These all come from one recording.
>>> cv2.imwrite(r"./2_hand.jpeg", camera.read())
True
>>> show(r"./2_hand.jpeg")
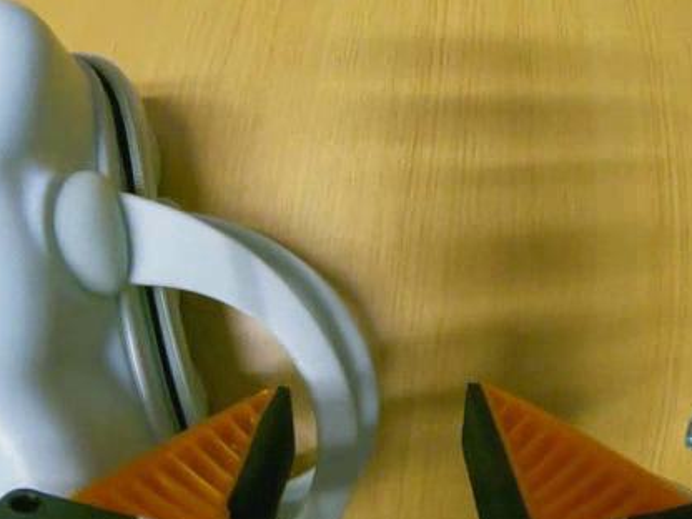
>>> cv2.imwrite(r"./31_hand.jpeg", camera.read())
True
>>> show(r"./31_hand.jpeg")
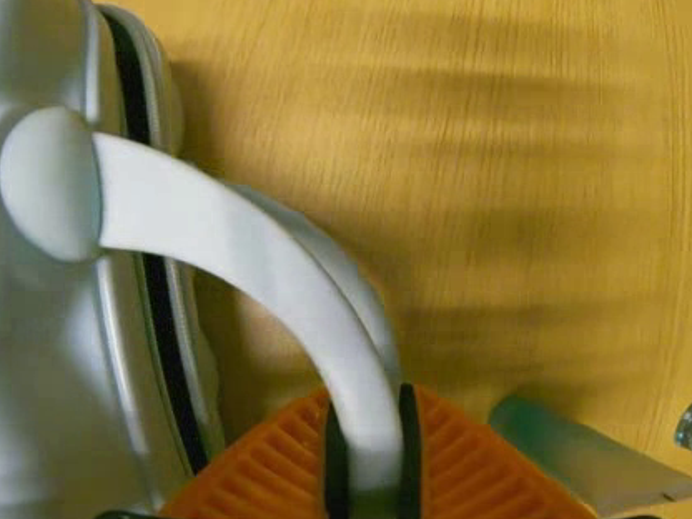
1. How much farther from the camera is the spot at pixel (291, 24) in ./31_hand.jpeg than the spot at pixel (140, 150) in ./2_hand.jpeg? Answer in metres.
0.081
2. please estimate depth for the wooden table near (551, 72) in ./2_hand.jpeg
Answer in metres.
0.262
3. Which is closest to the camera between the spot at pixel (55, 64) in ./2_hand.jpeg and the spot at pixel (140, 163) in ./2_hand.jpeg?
spot at pixel (55, 64) in ./2_hand.jpeg
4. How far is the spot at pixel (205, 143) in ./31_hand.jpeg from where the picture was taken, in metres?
0.242
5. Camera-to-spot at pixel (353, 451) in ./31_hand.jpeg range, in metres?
0.114
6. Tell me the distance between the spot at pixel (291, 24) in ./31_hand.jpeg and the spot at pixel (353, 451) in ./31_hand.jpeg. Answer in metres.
0.237
